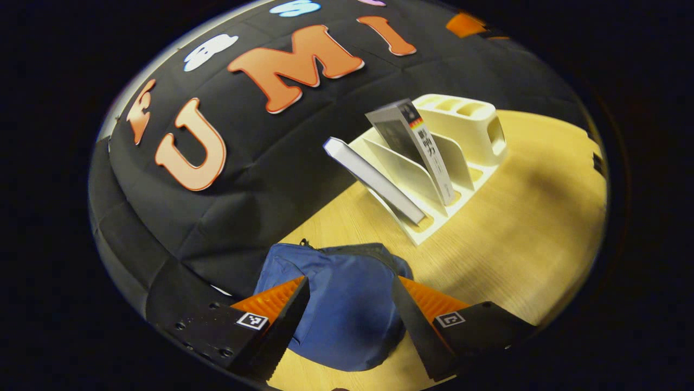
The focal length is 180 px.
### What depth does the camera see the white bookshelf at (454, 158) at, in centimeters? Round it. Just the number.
28

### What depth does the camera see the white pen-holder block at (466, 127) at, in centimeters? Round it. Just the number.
29

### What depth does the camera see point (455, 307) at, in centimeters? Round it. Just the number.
7

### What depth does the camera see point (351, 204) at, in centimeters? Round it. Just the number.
60

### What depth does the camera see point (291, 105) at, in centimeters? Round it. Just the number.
45

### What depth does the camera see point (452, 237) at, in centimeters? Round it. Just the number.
27

